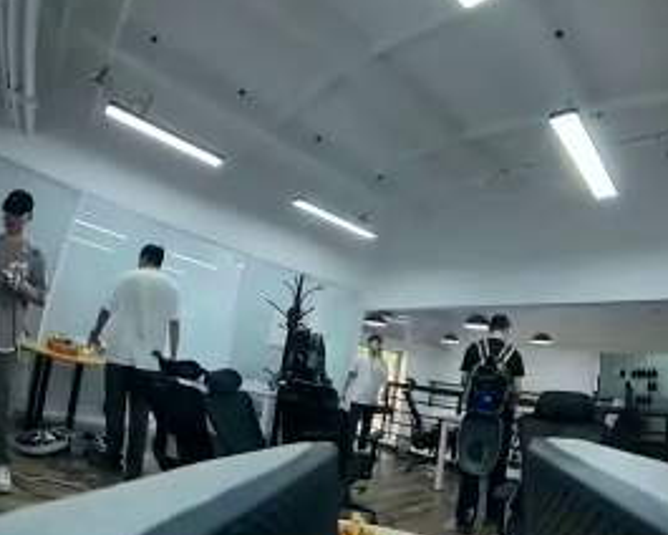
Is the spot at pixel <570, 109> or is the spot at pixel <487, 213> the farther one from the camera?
spot at pixel <487, 213>
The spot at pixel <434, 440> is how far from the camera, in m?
4.15
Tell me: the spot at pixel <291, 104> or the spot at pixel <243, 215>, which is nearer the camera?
spot at pixel <291, 104>
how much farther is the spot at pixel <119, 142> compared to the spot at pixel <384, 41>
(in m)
1.45
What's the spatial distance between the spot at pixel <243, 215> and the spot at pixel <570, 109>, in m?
4.28
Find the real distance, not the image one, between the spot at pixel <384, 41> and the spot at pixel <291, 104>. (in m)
1.46
